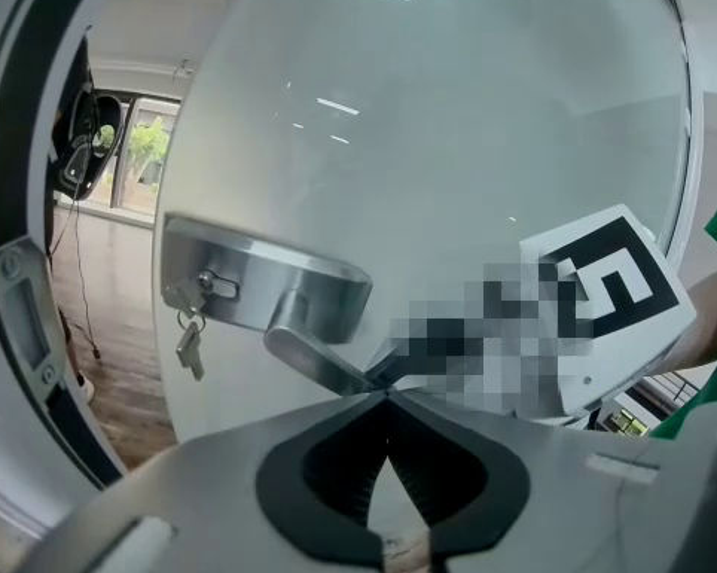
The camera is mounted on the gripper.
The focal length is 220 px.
- the spot at 216,293 distance from viewpoint: 15.7 centimeters
- nearer the camera, the spot at 417,402 or the spot at 304,271: the spot at 417,402
- the spot at 319,329 distance from viewpoint: 18.3 centimeters
- depth reading for the spot at 445,424: 6.8 centimeters
